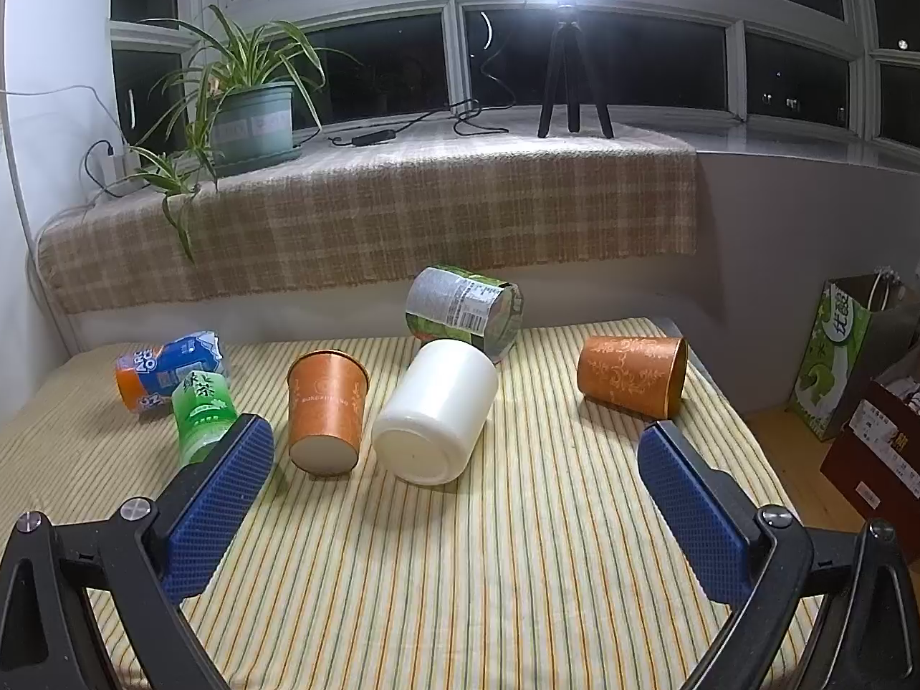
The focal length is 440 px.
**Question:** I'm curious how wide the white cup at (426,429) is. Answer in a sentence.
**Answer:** The physical width of the white cup at (426,429) comes out to 2.6 inches.

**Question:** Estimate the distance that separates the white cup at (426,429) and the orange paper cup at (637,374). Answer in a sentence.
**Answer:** The distance of the white cup at (426,429) from the orange paper cup at (637,374) is about 6.7 inches.

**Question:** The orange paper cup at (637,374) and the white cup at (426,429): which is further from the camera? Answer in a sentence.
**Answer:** Of the orange paper cup at (637,374) and the white cup at (426,429), the one sitting further away is the orange paper cup.

